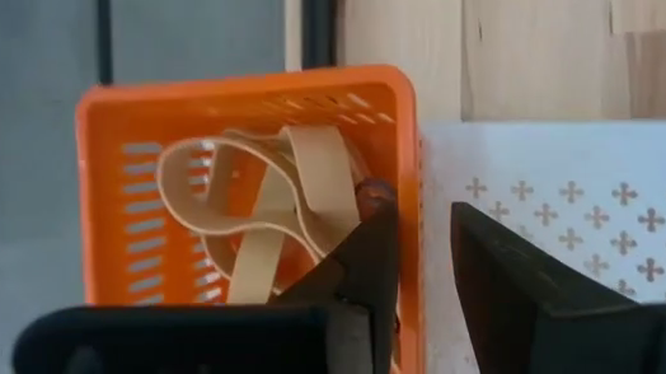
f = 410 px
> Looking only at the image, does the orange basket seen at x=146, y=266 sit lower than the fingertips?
Yes.
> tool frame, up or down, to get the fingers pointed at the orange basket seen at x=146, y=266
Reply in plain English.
For pointing at the orange basket seen at x=146, y=266, the required vertical shift in the gripper's frame is down.
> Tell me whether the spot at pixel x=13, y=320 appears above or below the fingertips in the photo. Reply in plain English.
The spot at pixel x=13, y=320 appears below the fingertips in the photo.
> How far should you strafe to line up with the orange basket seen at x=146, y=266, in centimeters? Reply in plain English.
The lateral offset of the orange basket seen at x=146, y=266 from the gripper fingertips is 10.1 cm to the left.
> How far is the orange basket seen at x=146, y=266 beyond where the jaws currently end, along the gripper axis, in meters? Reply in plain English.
Only counting the approach direction, the orange basket seen at x=146, y=266 is forward of the fingertip plane by 0.032 m.
